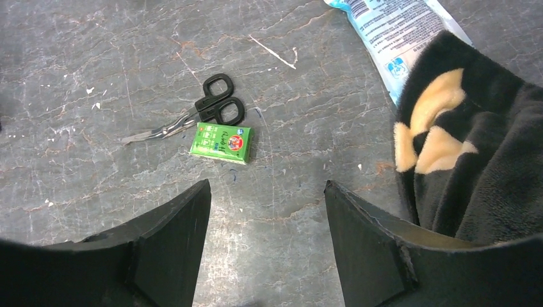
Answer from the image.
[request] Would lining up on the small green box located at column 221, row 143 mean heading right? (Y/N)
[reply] N
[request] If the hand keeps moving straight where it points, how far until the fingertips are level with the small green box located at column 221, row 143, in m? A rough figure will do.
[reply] 0.10 m
